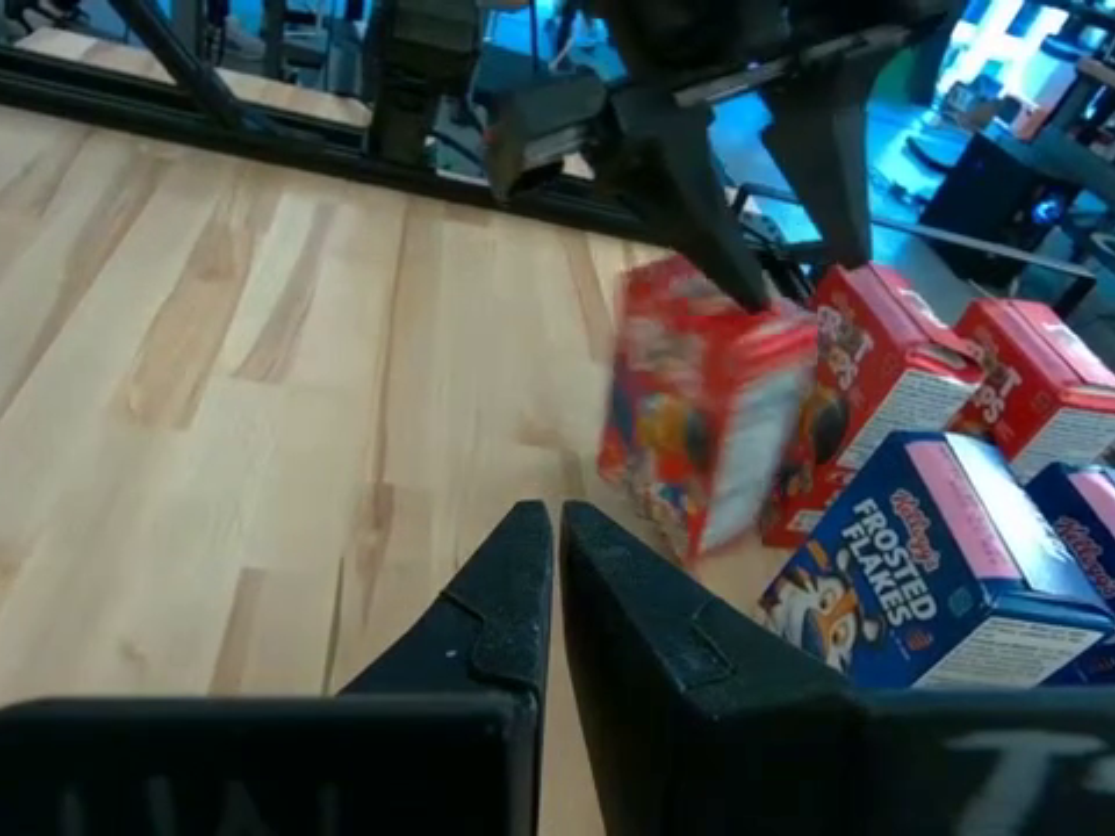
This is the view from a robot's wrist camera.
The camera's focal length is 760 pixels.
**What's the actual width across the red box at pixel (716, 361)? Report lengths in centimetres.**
7.7

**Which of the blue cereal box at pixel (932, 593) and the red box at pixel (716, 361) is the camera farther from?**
red box

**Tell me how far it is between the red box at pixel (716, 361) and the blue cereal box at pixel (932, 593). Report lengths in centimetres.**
10.5

